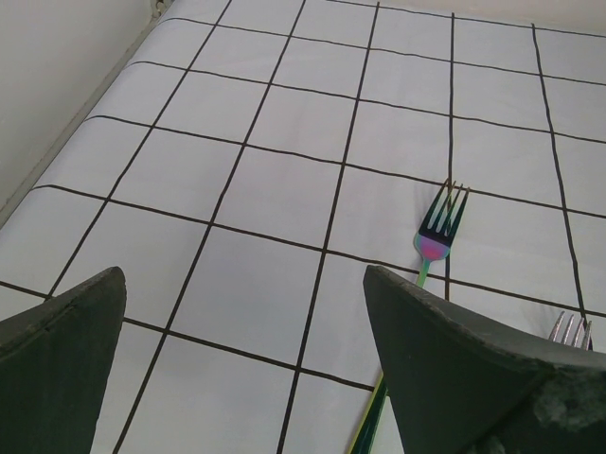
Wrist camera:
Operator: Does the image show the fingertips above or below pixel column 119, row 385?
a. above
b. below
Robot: a
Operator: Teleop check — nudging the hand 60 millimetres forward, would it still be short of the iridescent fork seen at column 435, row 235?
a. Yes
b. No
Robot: a
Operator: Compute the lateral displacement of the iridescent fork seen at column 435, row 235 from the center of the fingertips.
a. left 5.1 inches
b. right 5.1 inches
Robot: b
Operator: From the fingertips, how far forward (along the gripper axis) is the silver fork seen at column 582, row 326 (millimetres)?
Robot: 28 millimetres.
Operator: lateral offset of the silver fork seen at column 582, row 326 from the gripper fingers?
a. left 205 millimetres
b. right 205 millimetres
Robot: b
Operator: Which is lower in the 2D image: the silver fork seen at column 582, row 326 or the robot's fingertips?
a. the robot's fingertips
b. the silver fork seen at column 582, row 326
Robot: b
